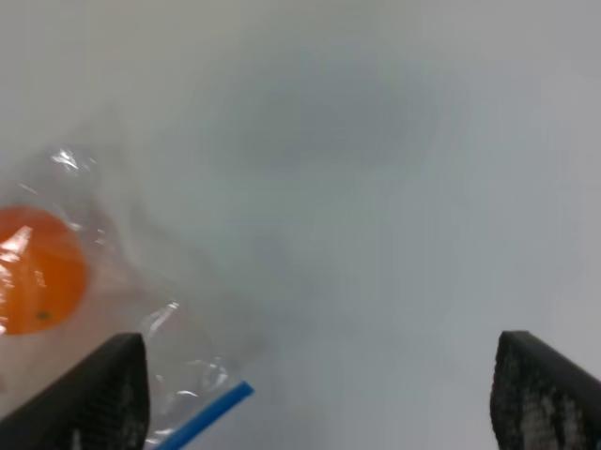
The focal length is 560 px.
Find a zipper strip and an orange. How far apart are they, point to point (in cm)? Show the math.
Zipper strip: pixel (211, 412), depth ≈ 32.5 cm
Orange: pixel (38, 270), depth ≈ 33.5 cm
Offset across the image ≈ 13.1 cm
Depth offset = 33.5 − 32.5 = 1.0 cm
Distance = √(offset across the image² + depth offset²) = √(13.1² + 1.0²) = 13.1 cm
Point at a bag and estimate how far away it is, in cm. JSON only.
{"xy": [132, 300], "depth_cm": 35.9}
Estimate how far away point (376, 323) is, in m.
0.331
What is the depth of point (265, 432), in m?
0.317
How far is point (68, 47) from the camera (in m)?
0.445
